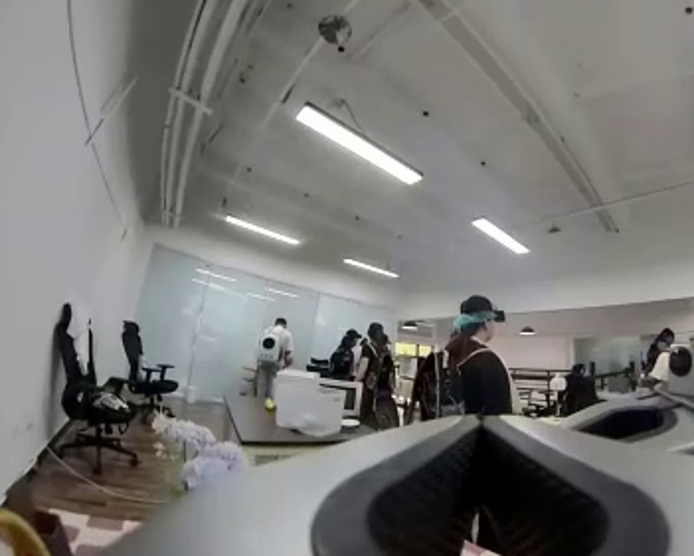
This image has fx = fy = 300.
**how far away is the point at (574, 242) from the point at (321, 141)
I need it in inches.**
140.9 in

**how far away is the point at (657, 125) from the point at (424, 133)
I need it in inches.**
86.1 in

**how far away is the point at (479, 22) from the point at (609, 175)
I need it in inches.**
80.5 in

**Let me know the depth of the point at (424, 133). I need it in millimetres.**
2672 mm

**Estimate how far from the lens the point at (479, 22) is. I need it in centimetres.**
150.9 cm

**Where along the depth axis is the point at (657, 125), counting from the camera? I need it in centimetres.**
141.3 cm

